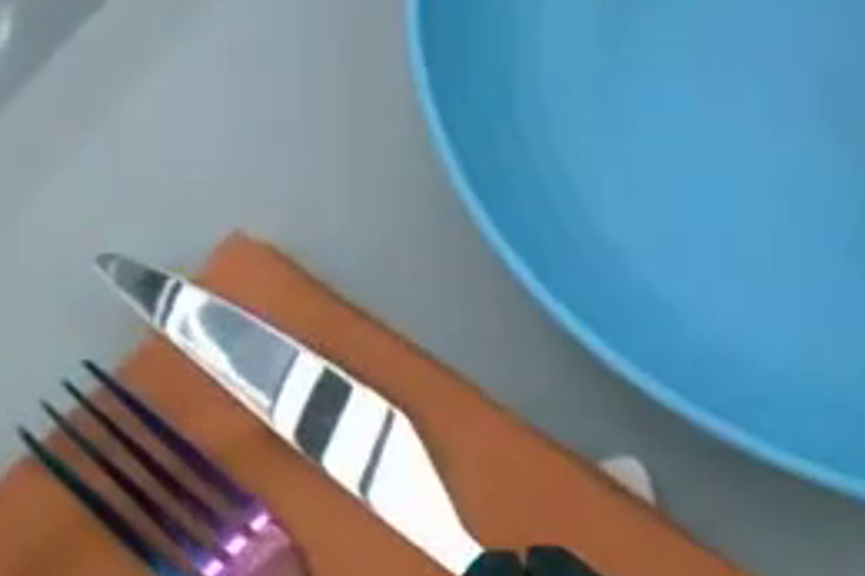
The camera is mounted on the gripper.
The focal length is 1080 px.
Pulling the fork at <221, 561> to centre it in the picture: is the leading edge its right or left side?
Right.

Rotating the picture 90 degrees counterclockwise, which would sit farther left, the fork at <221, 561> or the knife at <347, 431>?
The knife.

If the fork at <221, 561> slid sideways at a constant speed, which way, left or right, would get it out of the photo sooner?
Left.

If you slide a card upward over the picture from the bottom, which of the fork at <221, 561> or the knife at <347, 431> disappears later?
The knife.

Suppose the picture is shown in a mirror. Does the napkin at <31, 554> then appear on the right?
Yes.

